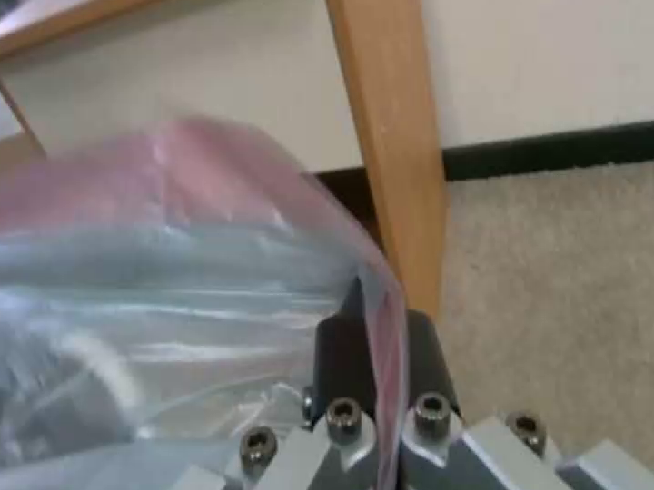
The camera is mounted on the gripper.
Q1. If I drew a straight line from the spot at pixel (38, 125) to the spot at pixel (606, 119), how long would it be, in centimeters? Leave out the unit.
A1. 78.9

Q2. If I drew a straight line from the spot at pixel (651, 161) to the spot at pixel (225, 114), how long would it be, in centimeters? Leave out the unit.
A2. 67.3

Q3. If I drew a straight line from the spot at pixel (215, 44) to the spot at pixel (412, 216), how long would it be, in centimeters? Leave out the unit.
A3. 26.1

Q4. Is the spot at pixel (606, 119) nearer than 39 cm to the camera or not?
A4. Nope

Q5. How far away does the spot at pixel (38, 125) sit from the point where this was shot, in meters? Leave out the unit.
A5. 0.481

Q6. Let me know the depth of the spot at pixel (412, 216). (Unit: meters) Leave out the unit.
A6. 0.521

